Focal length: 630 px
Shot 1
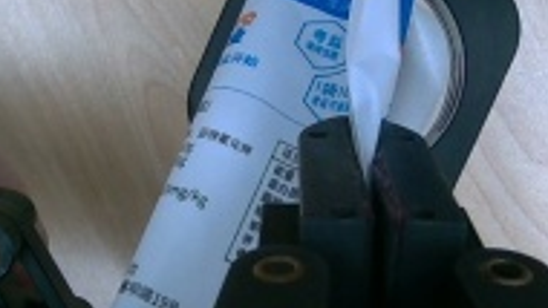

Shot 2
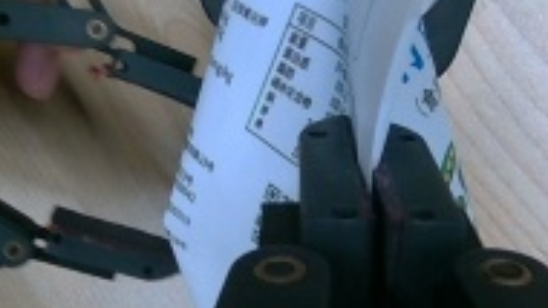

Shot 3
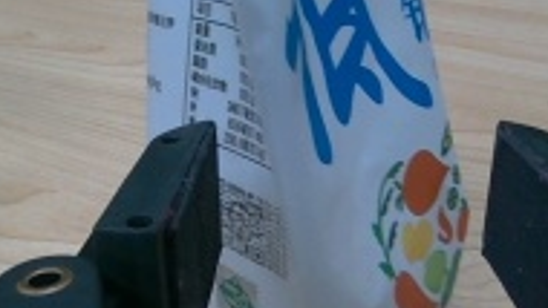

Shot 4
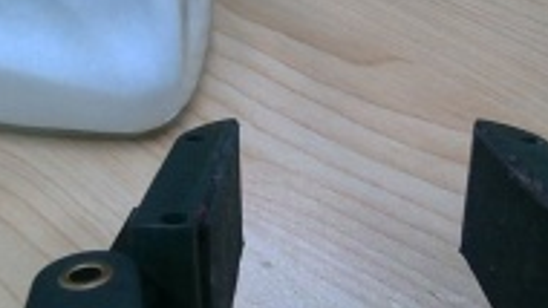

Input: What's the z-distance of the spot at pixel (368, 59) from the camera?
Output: 20.7 centimeters
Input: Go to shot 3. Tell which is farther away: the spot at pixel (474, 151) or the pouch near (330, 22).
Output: the spot at pixel (474, 151)
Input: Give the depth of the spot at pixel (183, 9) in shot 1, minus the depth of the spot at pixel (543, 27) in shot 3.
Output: -6.5 centimeters
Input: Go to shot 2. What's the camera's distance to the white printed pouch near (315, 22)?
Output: 11.6 centimeters
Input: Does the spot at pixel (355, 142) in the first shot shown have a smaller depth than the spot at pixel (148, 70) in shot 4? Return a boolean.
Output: true
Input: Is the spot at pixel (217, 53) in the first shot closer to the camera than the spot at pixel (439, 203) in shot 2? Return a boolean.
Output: false
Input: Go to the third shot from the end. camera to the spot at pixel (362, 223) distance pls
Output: 7.8 centimeters
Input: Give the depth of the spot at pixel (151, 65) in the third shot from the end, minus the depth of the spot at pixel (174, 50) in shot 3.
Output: 4.6 centimeters
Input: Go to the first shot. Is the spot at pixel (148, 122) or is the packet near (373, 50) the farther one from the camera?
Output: the spot at pixel (148, 122)
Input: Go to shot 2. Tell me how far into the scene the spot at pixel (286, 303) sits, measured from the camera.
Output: 6.6 centimeters
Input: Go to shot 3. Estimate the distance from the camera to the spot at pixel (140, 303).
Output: 7.4 centimeters
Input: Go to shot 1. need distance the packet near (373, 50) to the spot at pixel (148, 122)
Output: 16.0 centimeters
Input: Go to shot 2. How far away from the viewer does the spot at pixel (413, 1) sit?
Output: 8.9 centimeters
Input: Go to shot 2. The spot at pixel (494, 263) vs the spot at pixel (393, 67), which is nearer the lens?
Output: the spot at pixel (494, 263)
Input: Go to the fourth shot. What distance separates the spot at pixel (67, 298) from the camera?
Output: 6.7 centimeters
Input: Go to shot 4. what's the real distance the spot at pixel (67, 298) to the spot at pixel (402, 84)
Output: 15.0 centimeters
